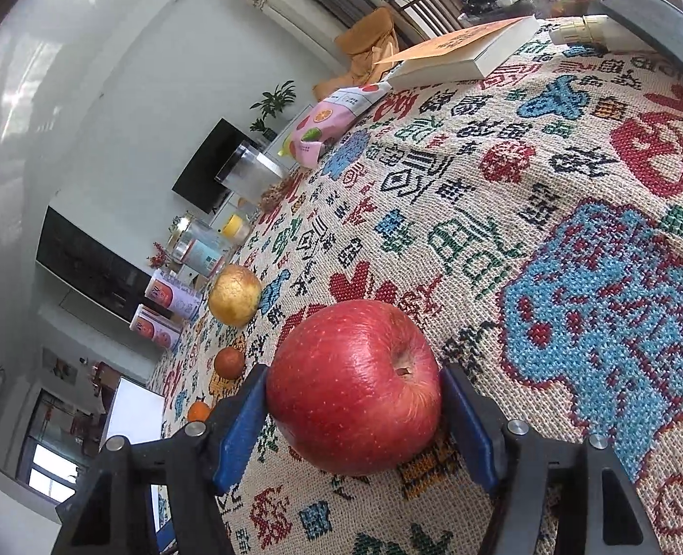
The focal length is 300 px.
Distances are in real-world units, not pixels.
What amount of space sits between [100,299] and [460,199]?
3.962m

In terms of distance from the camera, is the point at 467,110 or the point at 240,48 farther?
the point at 240,48

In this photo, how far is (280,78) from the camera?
233.9cm

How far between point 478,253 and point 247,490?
8.75 inches

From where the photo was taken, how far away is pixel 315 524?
118mm

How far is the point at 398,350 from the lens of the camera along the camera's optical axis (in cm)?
9.9

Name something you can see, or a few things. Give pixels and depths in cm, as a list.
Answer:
- tabletop (606, 297): 7.9 cm
- apple (355, 386): 8.5 cm

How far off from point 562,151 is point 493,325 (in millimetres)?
110

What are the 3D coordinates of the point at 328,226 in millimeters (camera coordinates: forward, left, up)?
(289, 13, 50)

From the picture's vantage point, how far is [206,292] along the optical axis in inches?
22.70

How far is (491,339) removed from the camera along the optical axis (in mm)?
111

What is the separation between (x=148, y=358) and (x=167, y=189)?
9.085 feet

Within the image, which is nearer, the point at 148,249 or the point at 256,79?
the point at 256,79

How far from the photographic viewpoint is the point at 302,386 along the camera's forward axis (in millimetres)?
88

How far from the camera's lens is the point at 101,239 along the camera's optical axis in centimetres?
254.5

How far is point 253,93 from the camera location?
7.725 feet

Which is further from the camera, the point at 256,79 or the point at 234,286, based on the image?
the point at 256,79

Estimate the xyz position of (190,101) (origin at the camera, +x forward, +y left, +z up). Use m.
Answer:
(2.225, 1.464, 1.705)
